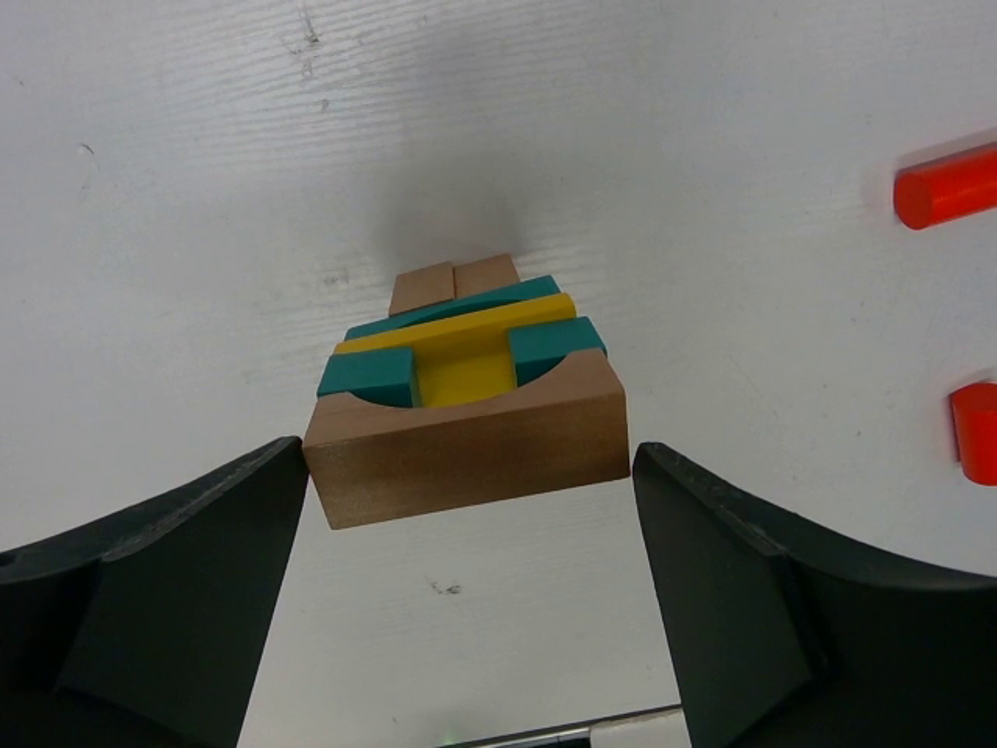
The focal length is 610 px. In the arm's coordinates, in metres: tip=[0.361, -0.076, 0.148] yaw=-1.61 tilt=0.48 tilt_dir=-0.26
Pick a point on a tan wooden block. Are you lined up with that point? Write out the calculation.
Tan wooden block: pixel (382, 463)
Where the gripper would land: (469, 453)
Gap right in the image ≈ -0.021 m
Gap up in the image ≈ 0.002 m
Image right, in the arm's axes = (cos(yaw), sin(yaw)) = (cos(-1.61), sin(-1.61)) = (-0.039, -0.999)
Image up, in the arm's axes = (-sin(yaw), cos(yaw)) = (0.999, -0.039)
Move = gap right * image right + gap up * image up = -0.021 * (-0.039, -0.999) + 0.002 * (0.999, -0.039) = (0.003, 0.021) m
Target = tip + move = (0.361, -0.076) + (0.003, 0.021) = (0.364, -0.055) m
Distance to move = sqrt(0.003^2 + 0.021^2) = 0.021 m
Lined up (within 0.02 m)? 0.021 >= 0.02, so no
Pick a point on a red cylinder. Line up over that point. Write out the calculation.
Red cylinder: pixel (954, 187)
Where the gripper would land: (469, 453)
Gap right in the image ≈ 0.199 m
Gap up in the image ≈ 0.052 m
Image right, in the arm's axes = (cos(yaw), sin(yaw)) = (cos(-1.61), sin(-1.61)) = (-0.039, -0.999)
Image up, in the arm's axes = (-sin(yaw), cos(yaw)) = (0.999, -0.039)
Move = gap right * image right + gap up * image up = 0.199 * (-0.039, -0.999) + 0.052 * (0.999, -0.039) = (0.044, -0.201) m
Target = tip + move = (0.361, -0.076) + (0.044, -0.201) = (0.405, -0.277) m
Distance to move = sqrt(0.044^2 + (-0.201)^2) = 0.206 m
Lined up to begin with (within 0.02 m)? 0.206 >= 0.02, so no
